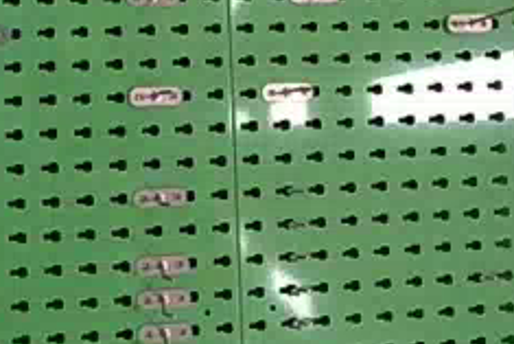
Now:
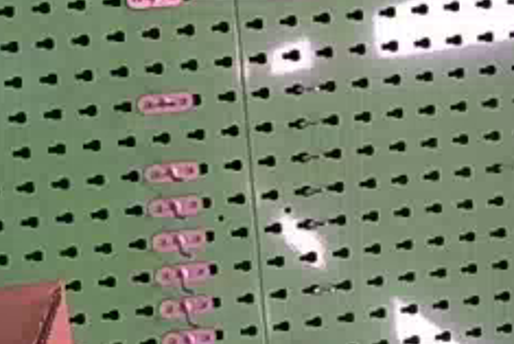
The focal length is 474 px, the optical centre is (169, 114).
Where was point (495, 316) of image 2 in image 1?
out of view
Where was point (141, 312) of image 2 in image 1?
out of view
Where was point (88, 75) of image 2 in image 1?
[88, 164]
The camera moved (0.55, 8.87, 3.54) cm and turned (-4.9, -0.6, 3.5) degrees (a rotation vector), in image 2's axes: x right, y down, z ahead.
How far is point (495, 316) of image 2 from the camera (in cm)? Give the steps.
Same point in image 1: out of view, so can't triangulate
Depth ≈ 80.0 cm
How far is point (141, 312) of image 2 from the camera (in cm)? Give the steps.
Same point in image 1: out of view, so can't triangulate
Depth ≈ 79.1 cm
